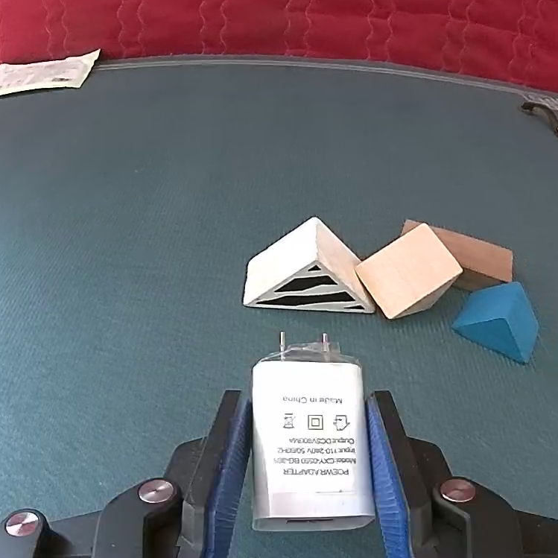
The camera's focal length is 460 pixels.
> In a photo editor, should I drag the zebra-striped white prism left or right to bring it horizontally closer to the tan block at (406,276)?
right
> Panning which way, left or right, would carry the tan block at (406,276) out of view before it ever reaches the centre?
left
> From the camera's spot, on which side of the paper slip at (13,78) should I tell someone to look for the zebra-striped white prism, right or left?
right
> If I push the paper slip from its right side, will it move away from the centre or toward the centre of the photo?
away from the centre
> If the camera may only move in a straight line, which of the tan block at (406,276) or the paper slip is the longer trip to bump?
the paper slip
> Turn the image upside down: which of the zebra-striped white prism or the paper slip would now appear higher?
the zebra-striped white prism
